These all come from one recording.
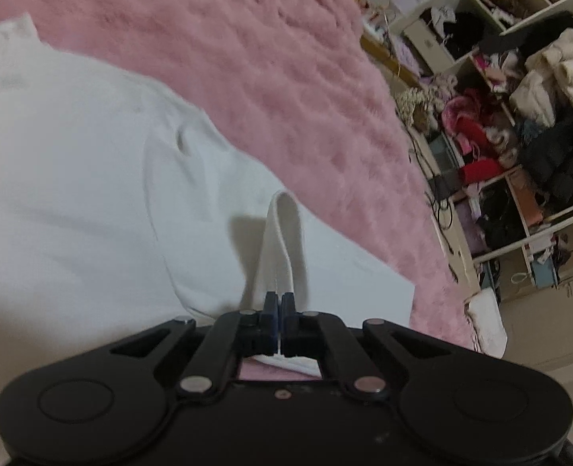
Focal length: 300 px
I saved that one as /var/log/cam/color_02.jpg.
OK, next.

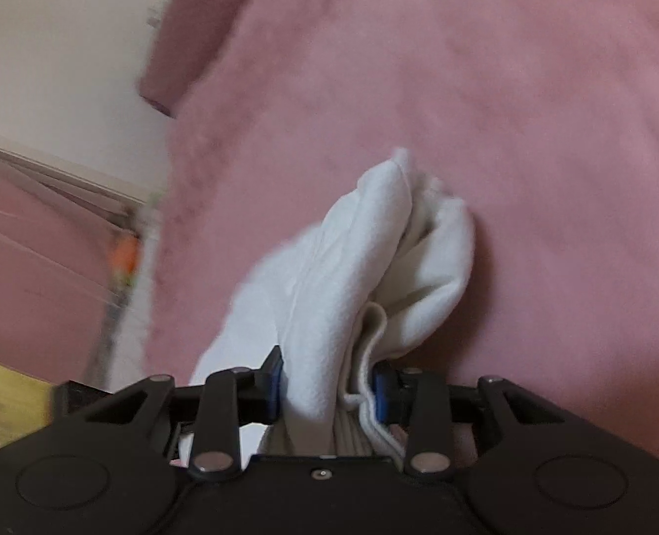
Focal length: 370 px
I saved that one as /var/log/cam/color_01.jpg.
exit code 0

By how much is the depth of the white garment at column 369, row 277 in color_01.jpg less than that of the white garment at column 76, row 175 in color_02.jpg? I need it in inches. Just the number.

1.1

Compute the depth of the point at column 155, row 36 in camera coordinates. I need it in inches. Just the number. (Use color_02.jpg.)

8.7

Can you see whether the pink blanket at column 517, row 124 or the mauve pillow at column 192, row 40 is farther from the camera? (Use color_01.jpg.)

mauve pillow

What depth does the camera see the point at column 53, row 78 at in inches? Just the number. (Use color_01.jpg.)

50.2

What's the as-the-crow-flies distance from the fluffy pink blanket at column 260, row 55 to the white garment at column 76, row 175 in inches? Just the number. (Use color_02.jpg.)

10.4

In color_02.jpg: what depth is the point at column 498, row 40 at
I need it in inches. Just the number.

47.2

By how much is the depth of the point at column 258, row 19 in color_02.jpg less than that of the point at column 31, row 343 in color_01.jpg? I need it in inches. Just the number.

26.7

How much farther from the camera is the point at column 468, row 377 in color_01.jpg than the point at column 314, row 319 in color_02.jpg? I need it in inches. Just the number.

1.3

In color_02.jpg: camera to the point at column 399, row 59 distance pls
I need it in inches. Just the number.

31.7

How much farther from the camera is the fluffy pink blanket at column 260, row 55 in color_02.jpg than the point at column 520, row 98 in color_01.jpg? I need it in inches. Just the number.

6.1

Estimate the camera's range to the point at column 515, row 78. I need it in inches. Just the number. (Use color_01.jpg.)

6.5

